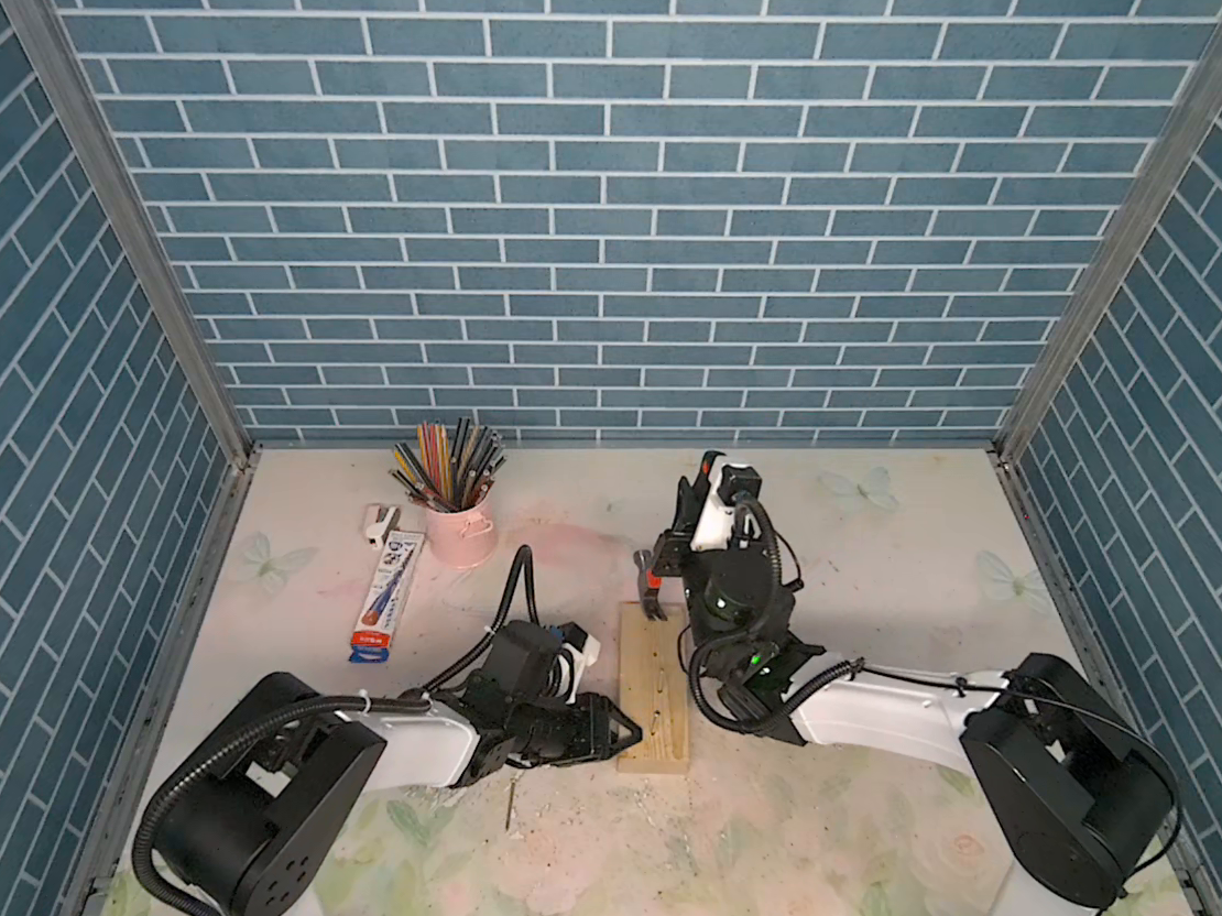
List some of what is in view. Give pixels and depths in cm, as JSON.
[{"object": "white blue pencil box", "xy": [374, 630], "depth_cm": 100.9}, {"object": "bundle of coloured pencils", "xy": [440, 468], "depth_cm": 104.4}, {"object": "pink metal pencil bucket", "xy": [459, 540], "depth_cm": 103.2}]
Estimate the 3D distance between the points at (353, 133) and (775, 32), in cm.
46.5
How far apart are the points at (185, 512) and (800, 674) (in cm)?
88.3
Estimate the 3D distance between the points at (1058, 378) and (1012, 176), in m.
0.345
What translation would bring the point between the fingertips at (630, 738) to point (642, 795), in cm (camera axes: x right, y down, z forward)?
1.3, 6.0, -1.2
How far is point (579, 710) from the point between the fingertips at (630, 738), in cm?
10.3
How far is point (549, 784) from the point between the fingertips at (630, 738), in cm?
10.4
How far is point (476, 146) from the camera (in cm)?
91.4
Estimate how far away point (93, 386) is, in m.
0.919
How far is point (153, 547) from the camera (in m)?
1.042
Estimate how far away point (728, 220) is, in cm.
98.7
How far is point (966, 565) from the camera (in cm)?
111.0
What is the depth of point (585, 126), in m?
0.900
